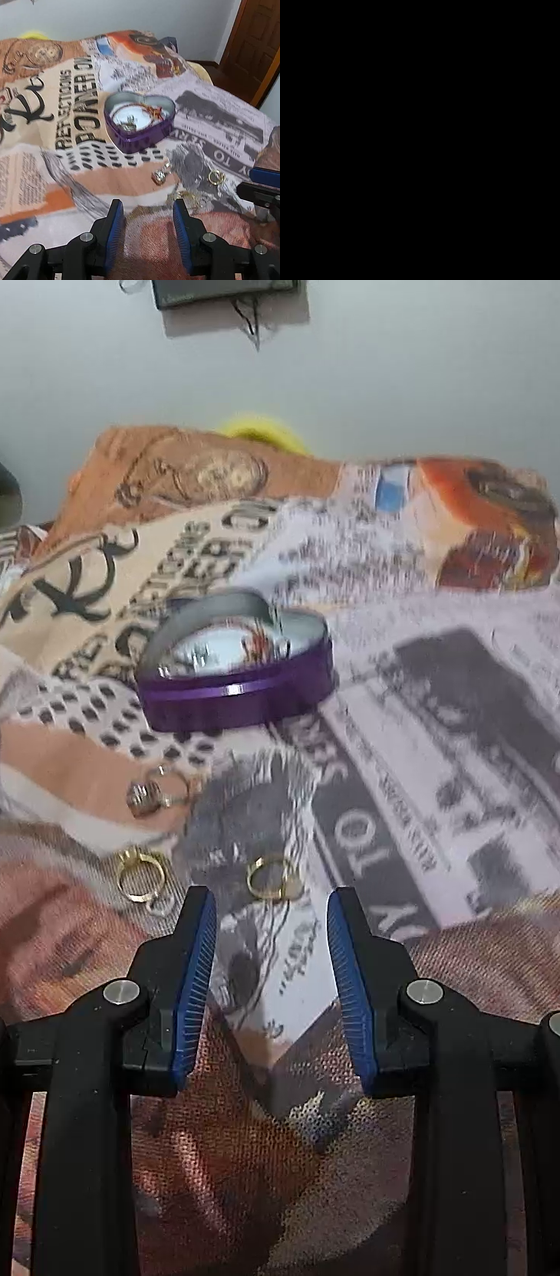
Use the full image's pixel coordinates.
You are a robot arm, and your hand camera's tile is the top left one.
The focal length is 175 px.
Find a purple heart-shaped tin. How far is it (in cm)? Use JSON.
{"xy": [140, 141], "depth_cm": 20.9}
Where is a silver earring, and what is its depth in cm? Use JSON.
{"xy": [160, 175], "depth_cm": 19.4}
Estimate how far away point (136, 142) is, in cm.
20.8
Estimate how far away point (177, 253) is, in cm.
13.7
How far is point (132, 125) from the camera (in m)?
0.219
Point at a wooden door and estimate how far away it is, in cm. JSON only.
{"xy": [262, 34], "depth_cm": 116.4}
